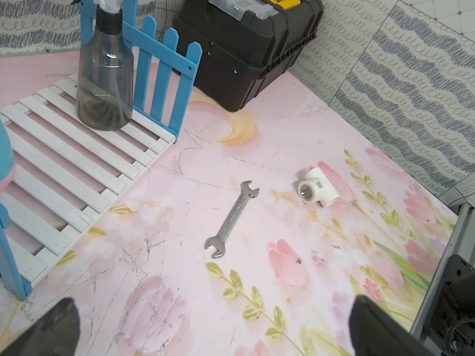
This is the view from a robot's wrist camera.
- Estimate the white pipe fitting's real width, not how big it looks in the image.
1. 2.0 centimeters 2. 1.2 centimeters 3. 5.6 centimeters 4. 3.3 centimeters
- 3.
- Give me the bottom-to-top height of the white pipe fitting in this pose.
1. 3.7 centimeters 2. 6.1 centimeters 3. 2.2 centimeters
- 1.
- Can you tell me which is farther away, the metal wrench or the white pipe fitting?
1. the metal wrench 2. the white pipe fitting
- 2.
